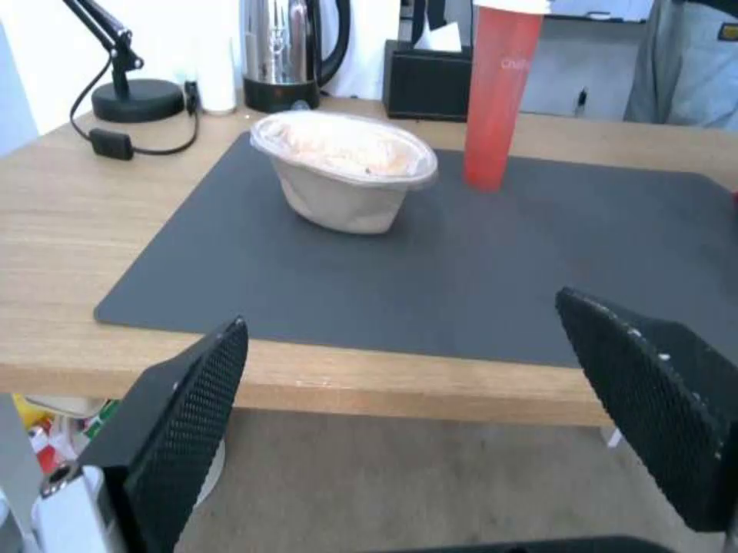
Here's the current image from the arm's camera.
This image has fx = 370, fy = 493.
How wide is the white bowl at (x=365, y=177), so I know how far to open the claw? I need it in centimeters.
about 15.4 centimeters
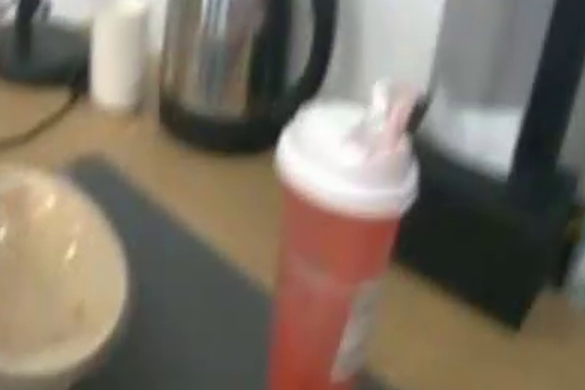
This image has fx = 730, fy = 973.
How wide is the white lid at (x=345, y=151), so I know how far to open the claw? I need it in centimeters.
about 8.0 centimeters
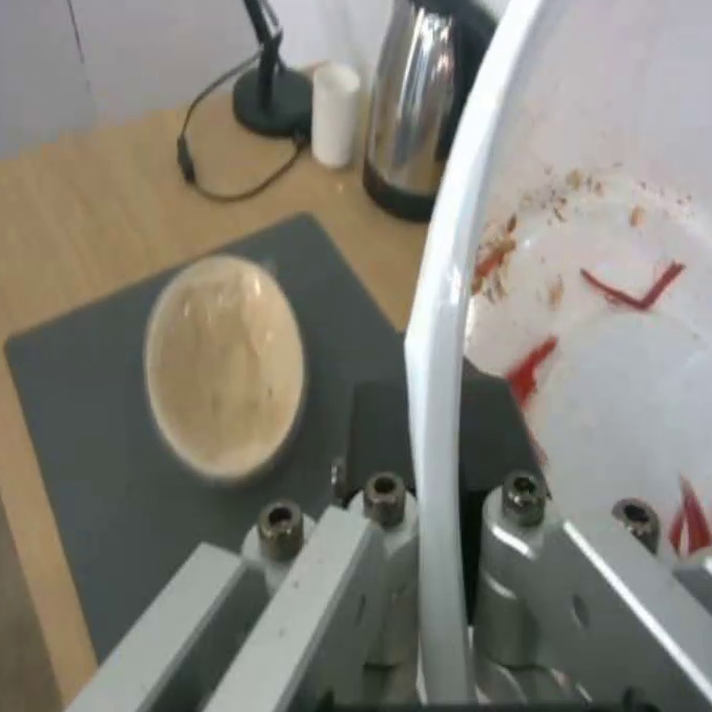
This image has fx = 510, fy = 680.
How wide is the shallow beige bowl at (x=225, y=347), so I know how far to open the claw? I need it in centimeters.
about 15.0 centimeters
